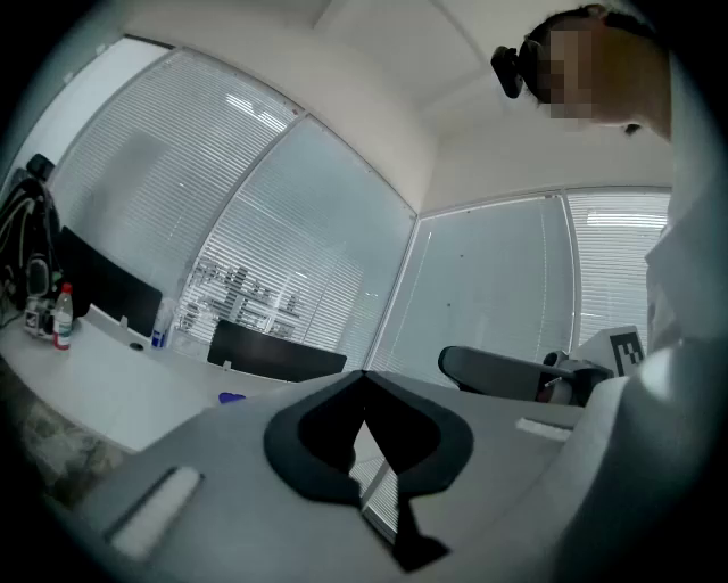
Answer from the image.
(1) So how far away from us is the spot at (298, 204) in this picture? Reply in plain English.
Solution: Depth: 34.1 in.
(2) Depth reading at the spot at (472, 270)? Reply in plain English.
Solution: Approximately 37.8 in.
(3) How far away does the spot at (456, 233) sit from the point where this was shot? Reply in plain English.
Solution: 44.9 in, roughly.
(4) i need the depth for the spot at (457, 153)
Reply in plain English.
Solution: The depth is 55.5 in.
